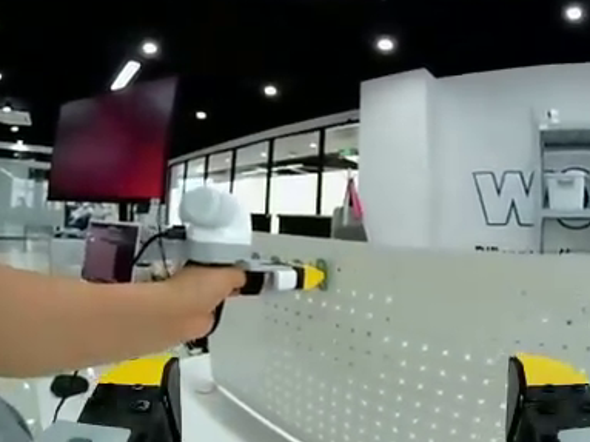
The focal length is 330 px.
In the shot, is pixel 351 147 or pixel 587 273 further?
pixel 351 147

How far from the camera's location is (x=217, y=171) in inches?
244.48

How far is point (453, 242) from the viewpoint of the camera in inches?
100.59

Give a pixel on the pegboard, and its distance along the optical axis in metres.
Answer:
(462,338), 0.295 metres

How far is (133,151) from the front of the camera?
0.82m

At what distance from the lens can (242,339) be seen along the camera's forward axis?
0.59 metres

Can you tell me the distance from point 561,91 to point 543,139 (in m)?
0.67

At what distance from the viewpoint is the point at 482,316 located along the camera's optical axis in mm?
281

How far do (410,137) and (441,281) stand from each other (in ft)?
8.39

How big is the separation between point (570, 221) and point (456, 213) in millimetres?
1005

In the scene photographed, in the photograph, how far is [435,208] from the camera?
262.7 cm

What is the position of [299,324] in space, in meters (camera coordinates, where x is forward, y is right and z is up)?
(0.475, 0.004, -0.155)

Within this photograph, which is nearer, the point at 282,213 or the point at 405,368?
the point at 405,368

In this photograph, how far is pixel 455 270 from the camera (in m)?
0.31

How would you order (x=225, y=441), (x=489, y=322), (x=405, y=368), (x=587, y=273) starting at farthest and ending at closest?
1. (x=225, y=441)
2. (x=405, y=368)
3. (x=489, y=322)
4. (x=587, y=273)

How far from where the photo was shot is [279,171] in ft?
16.11

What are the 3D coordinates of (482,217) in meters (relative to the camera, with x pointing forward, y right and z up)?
(2.372, 1.541, 0.017)

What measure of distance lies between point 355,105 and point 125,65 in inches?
109.04
